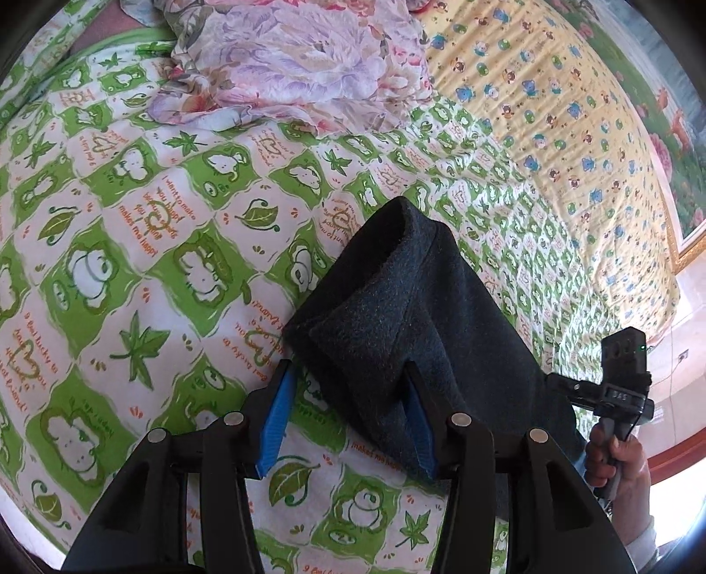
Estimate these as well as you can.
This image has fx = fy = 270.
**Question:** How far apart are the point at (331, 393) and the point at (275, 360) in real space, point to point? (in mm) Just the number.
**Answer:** 29

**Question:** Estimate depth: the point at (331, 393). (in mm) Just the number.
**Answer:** 118

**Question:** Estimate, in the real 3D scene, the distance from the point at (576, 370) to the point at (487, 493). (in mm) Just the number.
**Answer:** 533

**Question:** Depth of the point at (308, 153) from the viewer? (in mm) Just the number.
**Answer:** 185

